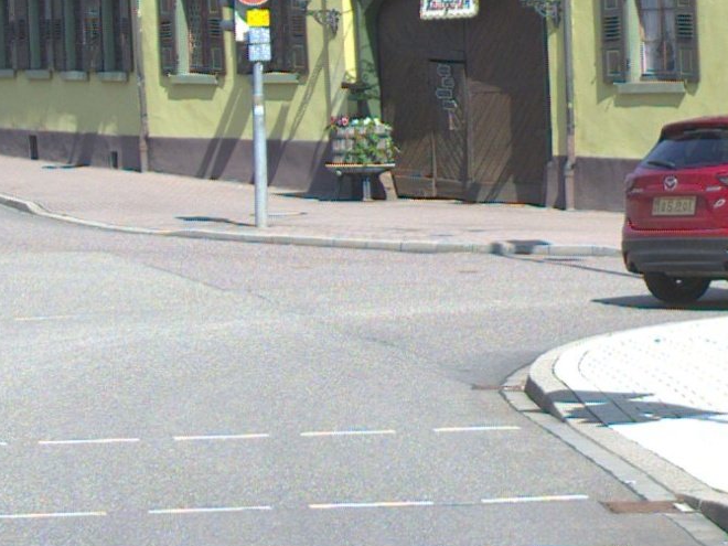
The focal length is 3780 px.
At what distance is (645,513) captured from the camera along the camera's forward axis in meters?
15.9

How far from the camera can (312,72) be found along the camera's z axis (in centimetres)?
5612

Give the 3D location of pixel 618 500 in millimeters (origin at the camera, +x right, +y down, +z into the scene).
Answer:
(1100, 978, 16437)

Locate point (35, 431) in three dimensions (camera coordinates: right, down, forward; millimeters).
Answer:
(-1819, 875, 20935)

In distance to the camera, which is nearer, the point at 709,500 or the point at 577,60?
the point at 709,500

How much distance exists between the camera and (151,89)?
61.3 m

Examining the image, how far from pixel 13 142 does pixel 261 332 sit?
127 ft

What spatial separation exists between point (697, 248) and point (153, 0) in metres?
30.9

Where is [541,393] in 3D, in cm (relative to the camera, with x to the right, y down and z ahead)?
(110, 73, 2339)

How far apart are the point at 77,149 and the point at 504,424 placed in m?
44.6

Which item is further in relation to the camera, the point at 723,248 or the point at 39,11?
the point at 39,11

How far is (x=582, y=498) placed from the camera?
54.1 ft

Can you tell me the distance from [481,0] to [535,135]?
1994 mm

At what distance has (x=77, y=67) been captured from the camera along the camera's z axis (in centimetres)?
6511

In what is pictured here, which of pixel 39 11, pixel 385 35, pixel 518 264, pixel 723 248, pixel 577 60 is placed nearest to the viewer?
pixel 723 248

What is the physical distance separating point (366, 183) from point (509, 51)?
3.19 meters

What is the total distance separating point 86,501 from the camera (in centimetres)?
1691

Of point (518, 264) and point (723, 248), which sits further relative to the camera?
point (518, 264)

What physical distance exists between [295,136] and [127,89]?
6.16m

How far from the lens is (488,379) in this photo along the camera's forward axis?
81.0 feet

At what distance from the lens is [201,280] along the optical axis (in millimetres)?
37351

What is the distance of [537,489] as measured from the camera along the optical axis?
17.1 meters

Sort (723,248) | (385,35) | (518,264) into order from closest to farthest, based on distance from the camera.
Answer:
(723,248)
(518,264)
(385,35)
